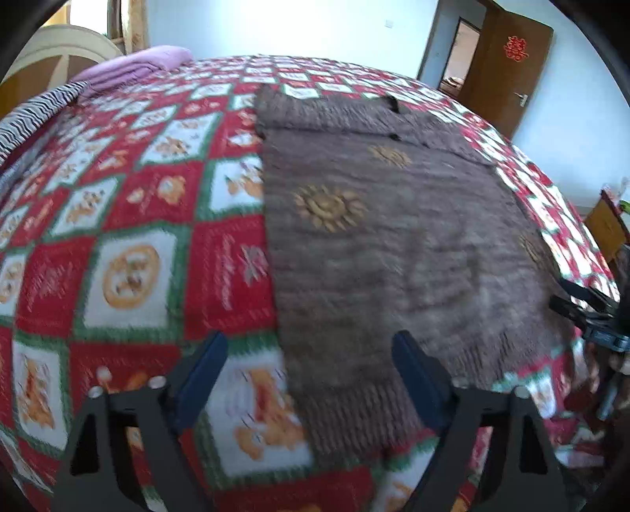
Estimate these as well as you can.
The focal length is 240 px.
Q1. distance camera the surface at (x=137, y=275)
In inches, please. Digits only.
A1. 5.1

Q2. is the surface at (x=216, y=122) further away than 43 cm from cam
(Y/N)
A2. N.

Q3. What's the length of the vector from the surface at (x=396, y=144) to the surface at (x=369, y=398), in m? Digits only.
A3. 0.305

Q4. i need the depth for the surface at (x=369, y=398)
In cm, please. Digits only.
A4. 11.0

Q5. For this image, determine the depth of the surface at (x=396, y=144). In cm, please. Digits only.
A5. 28.3

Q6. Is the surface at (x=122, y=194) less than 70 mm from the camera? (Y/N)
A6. N.

